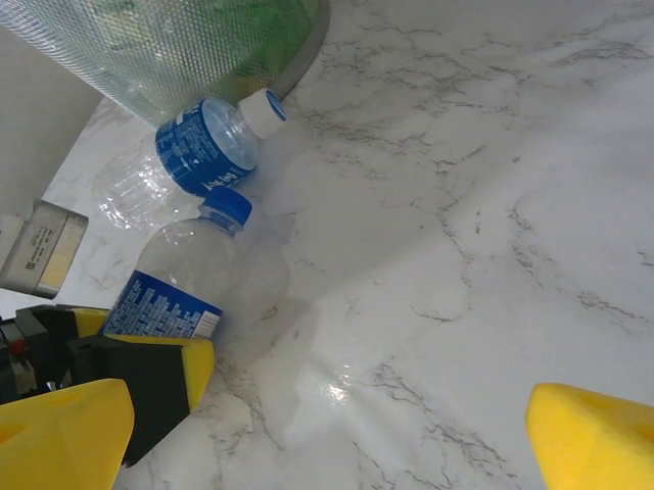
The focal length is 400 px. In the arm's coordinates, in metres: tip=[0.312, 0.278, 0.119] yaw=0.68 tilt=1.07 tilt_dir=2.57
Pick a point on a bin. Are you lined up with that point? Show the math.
Bin: at (153, 41)
Where the gripper would land if it went straight down: (452, 444)
Offset right in the image ≈ -0.137 m
Offset up in the image ≈ 0.249 m
Image right, in the arm's axes = (cos(yaw), sin(yaw)) = (cos(0.68), sin(0.68)) = (0.778, 0.629)
Image up, in the arm's axes = (-sin(yaw), cos(yaw)) = (-0.629, 0.778)
Move = offset right · image right + offset up · image up = -0.137 · (0.778, 0.629) + 0.249 · (-0.629, 0.778) = (-0.263, 0.108) m
Target = tip + move = (0.312, 0.278) + (-0.263, 0.108) = (0.049, 0.386) m
Length of the move = √((-0.263)² + 0.108²) = 0.284 m
Lined up (within 0.02 m)? 0.284 ≥ 0.02, so no
